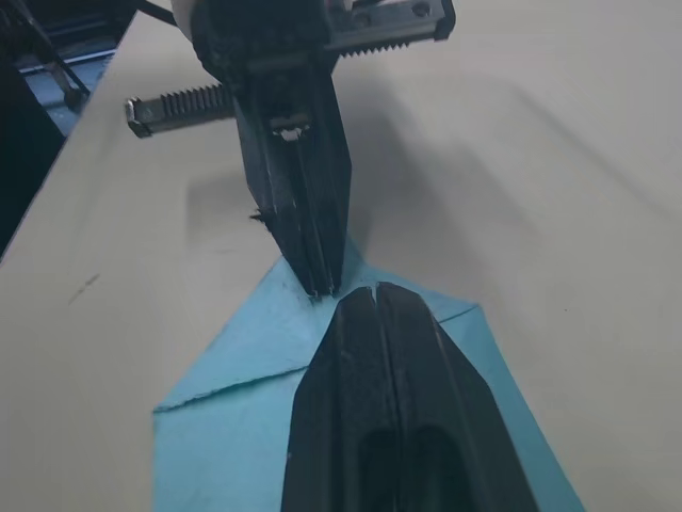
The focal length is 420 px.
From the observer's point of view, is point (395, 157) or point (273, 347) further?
point (395, 157)

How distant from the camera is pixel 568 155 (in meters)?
0.18

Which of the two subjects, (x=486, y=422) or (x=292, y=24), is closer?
(x=486, y=422)

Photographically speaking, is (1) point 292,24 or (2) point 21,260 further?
(2) point 21,260

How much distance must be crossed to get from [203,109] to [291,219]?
0.06m

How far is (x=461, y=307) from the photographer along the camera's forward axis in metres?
0.13

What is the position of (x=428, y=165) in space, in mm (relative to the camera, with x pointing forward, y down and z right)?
(186, -39, 39)

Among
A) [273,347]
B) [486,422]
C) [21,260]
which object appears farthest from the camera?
[21,260]

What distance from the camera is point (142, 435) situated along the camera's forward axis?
0.11 metres

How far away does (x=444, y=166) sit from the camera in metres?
0.18

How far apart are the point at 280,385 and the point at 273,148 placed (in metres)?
0.07

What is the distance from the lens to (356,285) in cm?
13.7

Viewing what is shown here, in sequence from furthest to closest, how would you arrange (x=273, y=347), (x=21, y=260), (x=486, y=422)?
1. (x=21, y=260)
2. (x=273, y=347)
3. (x=486, y=422)

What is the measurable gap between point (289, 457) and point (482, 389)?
1.26 inches

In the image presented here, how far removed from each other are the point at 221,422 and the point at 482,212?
0.12 metres

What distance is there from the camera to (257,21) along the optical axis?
0.398 feet

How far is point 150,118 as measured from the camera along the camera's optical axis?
0.481ft

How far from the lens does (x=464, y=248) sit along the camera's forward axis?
0.15 meters

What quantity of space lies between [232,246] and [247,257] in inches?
0.40

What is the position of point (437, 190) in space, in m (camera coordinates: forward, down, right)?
(0.175, -0.026, 0.040)

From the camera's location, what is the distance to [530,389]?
4.40 inches

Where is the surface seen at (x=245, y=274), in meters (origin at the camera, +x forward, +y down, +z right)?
(0.150, 0.008, -0.034)

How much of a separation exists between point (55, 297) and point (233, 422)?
0.10 metres
